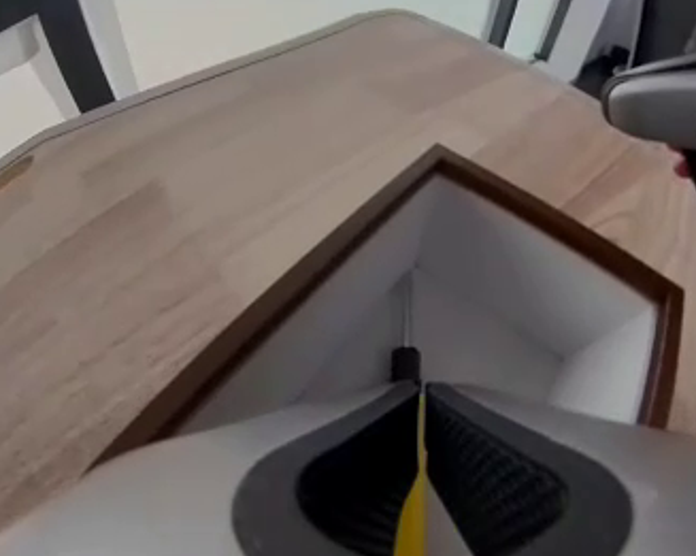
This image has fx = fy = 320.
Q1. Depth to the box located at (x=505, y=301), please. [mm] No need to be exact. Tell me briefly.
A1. Close to 162 mm.

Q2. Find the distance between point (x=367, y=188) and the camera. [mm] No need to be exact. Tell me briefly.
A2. About 245 mm from the camera.

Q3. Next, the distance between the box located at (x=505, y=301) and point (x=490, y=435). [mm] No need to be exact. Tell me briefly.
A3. 107 mm

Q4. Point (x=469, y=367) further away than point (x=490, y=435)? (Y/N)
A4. Y

